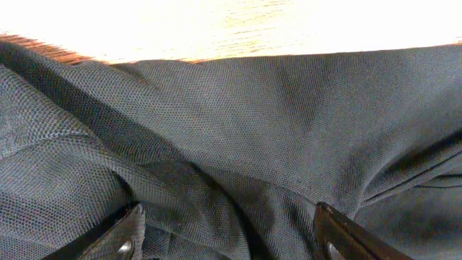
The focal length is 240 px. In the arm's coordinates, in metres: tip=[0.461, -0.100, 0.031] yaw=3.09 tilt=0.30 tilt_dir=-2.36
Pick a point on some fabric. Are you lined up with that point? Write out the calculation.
Fabric: pixel (228, 141)
Where the gripper would land: (218, 182)
Gap right in the image ≈ 0.006 m
Gap up in the image ≈ 0.021 m
Image right, in the arm's axes = (cos(yaw), sin(yaw)) = (cos(3.09), sin(3.09)) = (-0.999, 0.052)
Image up, in the arm's axes = (-sin(yaw), cos(yaw)) = (-0.052, -0.999)
Move = gap right × image right + gap up × image up = 0.006 × (-0.999, 0.052) + 0.021 × (-0.052, -0.999) = (-0.007, -0.021) m
New position = tip + move = (0.461, -0.100) + (-0.007, -0.021) = (0.454, -0.121) m
Distance to move = √((-0.007)² + (-0.021)²) = 0.022 m
Lined up (within 0.02 m)? 0.022 ≥ 0.02, so no
